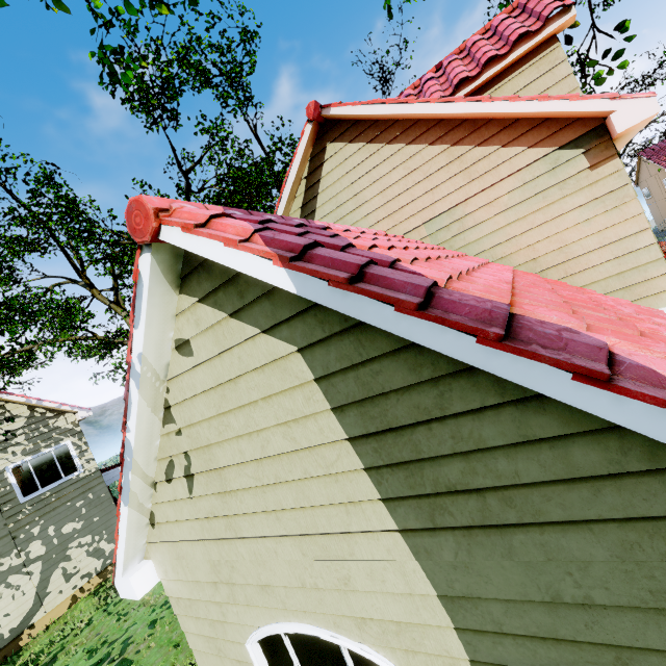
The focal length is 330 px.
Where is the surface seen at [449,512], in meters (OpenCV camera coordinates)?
(0.77, 1.20, 2.22)

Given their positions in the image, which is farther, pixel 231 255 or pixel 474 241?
pixel 474 241

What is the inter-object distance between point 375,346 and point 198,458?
7.83 feet

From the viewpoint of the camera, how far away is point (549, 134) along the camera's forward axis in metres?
5.43

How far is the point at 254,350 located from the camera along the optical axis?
8.98 feet

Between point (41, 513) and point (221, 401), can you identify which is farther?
point (41, 513)

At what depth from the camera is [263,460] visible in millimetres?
2977

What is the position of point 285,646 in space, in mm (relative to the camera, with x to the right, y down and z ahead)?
(-493, 3266, 3467)

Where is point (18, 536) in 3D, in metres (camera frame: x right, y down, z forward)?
(-10.80, 6.98, 11.42)

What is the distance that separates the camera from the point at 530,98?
5.23 metres

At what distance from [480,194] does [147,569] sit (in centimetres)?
777

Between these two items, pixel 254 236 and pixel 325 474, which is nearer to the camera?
pixel 254 236

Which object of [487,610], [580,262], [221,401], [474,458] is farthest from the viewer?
[580,262]

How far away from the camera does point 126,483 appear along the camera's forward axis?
143 inches

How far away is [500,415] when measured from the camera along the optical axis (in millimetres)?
1944

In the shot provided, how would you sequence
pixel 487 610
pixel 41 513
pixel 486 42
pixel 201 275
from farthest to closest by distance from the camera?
pixel 41 513 > pixel 486 42 > pixel 201 275 > pixel 487 610

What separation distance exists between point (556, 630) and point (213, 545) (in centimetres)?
315

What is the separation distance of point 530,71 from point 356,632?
8.26 m

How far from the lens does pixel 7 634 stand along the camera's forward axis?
34.5ft

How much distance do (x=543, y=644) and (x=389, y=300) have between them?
7.84 feet

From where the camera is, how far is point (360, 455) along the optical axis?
2.46 metres

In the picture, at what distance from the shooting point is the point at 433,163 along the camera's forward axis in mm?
6316

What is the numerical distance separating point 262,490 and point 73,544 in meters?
14.6
